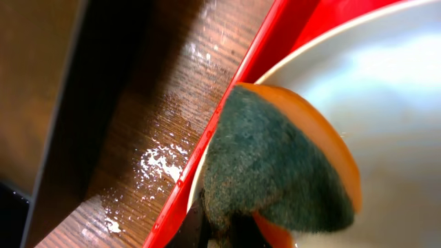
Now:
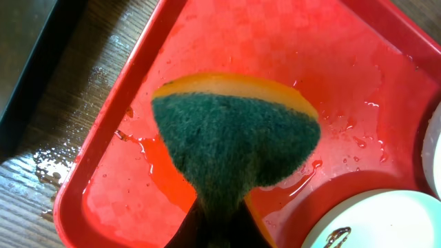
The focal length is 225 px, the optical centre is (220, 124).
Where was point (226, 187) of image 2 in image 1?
moved
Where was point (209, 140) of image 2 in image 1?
moved
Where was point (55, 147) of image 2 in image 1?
[123, 197]
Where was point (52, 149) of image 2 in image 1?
[120, 199]
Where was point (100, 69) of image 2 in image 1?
[171, 95]
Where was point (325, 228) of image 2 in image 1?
out of view
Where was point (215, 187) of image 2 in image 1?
moved
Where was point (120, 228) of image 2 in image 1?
out of view
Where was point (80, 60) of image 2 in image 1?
[147, 85]
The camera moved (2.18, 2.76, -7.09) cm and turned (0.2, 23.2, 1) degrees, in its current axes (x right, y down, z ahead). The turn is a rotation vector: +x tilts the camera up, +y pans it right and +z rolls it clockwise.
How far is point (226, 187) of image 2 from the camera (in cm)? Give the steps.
Match in image 1: it moved, so can't triangulate
Depth: about 7.1 cm
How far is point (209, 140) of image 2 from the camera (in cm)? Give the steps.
Match in image 1: it moved, so can't triangulate
Depth: about 7.2 cm
